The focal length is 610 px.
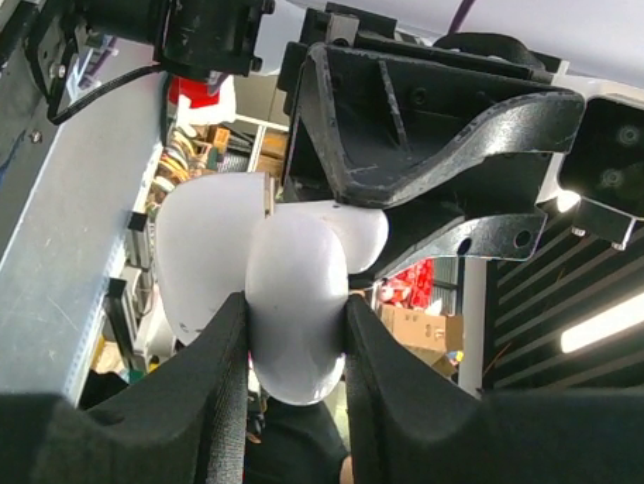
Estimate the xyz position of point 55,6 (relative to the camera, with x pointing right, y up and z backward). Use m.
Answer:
(-0.196, 0.174, -0.434)

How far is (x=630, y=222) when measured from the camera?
251mm

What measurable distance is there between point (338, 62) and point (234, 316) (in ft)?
0.35

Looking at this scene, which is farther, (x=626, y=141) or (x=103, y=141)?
(x=103, y=141)

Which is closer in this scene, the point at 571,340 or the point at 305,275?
the point at 305,275

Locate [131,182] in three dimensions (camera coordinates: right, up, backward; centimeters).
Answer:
(-27.3, 8.5, -86.0)

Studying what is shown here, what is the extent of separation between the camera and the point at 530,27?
857 mm

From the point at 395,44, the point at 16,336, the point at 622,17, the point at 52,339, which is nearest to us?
the point at 395,44

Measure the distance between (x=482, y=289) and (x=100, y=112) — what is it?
3930mm

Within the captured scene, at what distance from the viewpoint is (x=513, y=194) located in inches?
9.23

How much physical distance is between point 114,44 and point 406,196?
537 mm

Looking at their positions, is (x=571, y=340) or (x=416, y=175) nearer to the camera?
(x=416, y=175)

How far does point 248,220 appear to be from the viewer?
0.14 meters

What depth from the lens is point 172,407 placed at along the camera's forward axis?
7.6cm

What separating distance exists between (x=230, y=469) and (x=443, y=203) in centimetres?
13.0

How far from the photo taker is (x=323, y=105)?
0.17 meters

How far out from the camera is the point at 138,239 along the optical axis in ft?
3.06

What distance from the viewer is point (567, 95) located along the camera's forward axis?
212mm

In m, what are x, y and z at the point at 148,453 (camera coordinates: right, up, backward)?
(-0.014, -0.017, -0.049)

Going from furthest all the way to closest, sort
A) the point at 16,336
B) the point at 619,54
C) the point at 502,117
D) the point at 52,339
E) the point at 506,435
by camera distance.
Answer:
the point at 619,54 → the point at 52,339 → the point at 16,336 → the point at 502,117 → the point at 506,435

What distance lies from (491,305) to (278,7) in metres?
4.06

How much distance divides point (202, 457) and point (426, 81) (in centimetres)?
16.0

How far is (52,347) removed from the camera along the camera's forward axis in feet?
2.16
